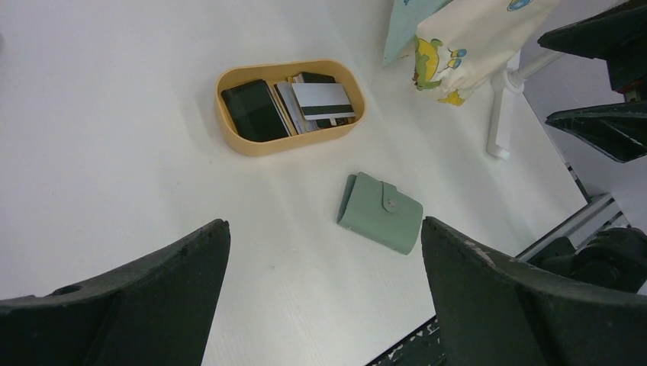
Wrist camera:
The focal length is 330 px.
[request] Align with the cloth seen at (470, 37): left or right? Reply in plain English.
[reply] In this image, the cloth seen at (470, 37) sits on the gripper's right.
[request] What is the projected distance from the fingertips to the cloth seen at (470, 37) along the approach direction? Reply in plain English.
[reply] The forward offset of the cloth seen at (470, 37) from the gripper's fingertips along the gripper's pointing direction is 23.1 centimeters.
